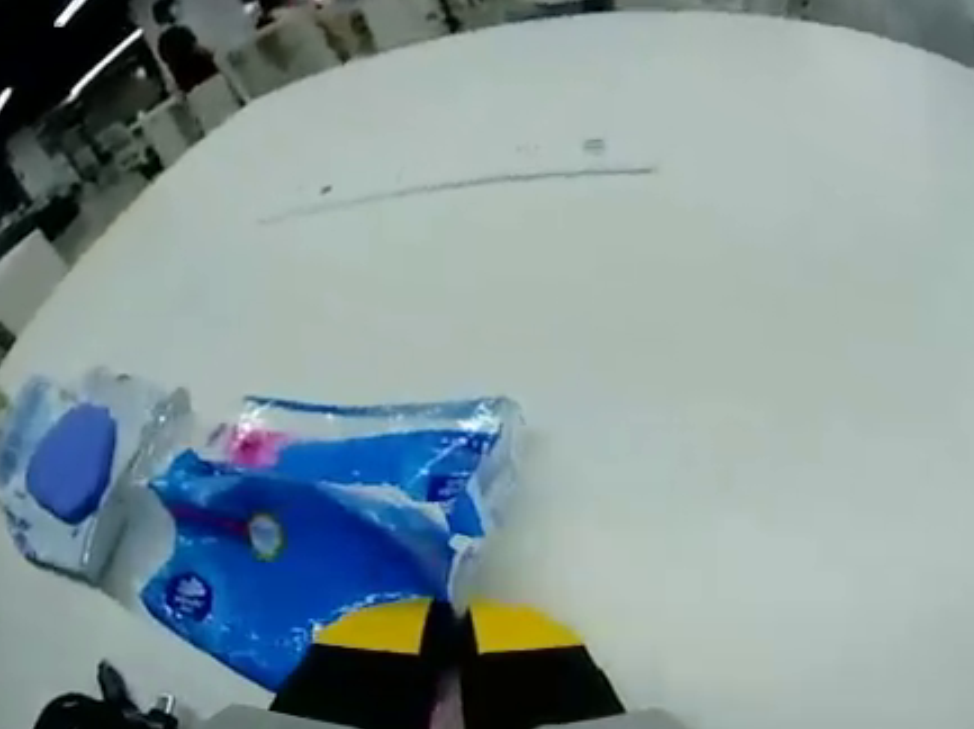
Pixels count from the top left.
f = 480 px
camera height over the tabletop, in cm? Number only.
13.9
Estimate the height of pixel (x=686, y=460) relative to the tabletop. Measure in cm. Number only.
0.0
